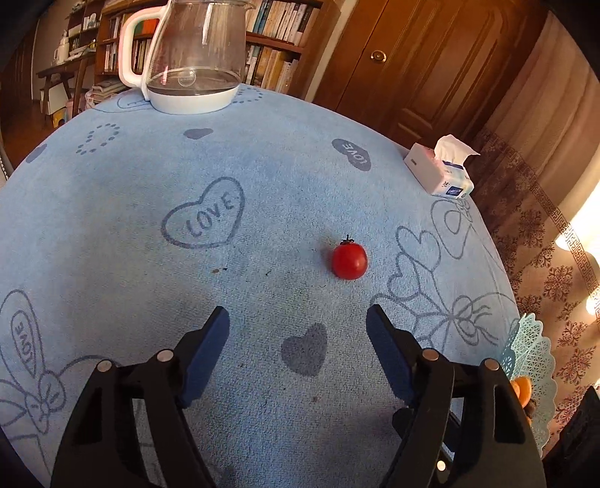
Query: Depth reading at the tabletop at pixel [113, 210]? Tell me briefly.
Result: Approximately 142 millimeters.
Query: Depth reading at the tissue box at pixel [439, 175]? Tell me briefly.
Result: Approximately 306 millimeters.
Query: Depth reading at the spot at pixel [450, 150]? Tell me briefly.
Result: Approximately 316 millimeters.
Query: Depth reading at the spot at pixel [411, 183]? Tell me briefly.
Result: Approximately 326 millimeters.
